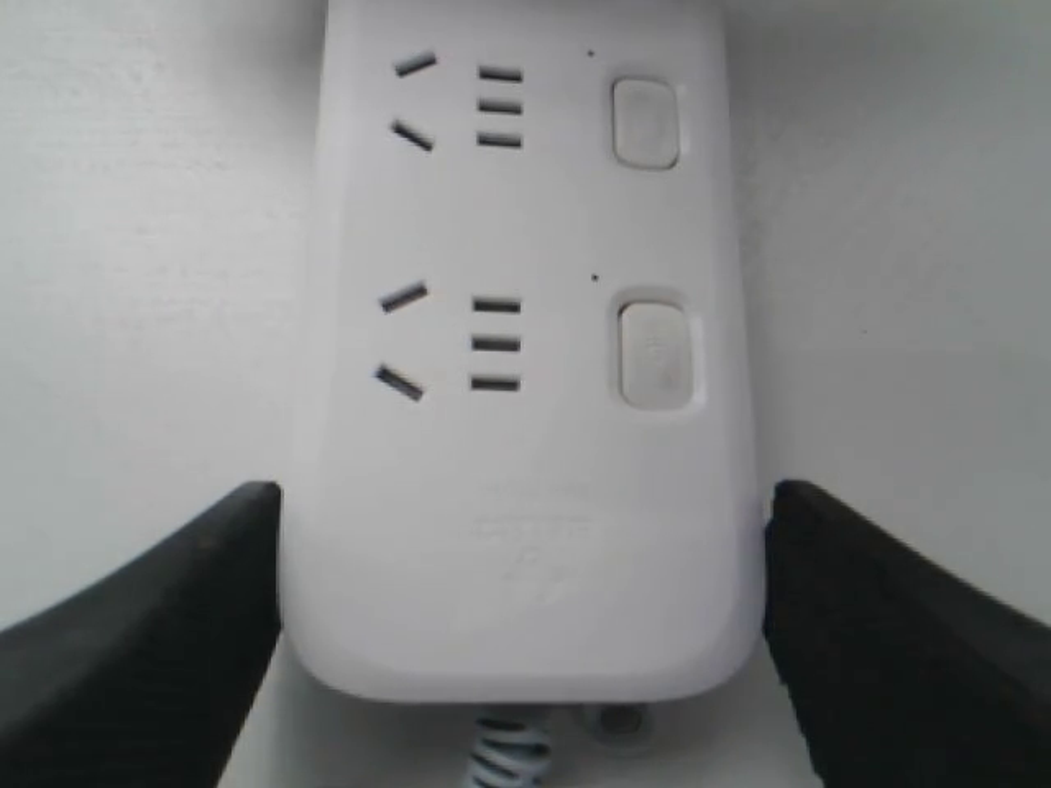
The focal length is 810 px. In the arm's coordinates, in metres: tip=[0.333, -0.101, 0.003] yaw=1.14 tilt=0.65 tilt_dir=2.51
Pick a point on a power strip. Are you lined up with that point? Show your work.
Power strip: at (511, 494)
Where the gripper would land if lowered vertically: (533, 573)
Offset right in the picture ≈ -0.005 m
Offset up in the picture ≈ 0.010 m
Picture right, in the arm's axes = (cos(yaw), sin(yaw)) = (cos(1.14), sin(1.14)) = (0.418, 0.909)
Picture up, in the arm's axes = (-sin(yaw), cos(yaw)) = (-0.909, 0.418)
Move = offset right × picture right + offset up × picture up = -0.005 × (0.418, 0.909) + 0.010 × (-0.909, 0.418) = (-0.011, 0.000) m
Target = tip + move = (0.333, -0.101) + (-0.011, 0.000) = (0.322, -0.101) m
Length of the move = √((-0.011)² + 0.000²) = 0.011 m
Lined up (within 0.02 m)? 0.011 < 0.02, so yes
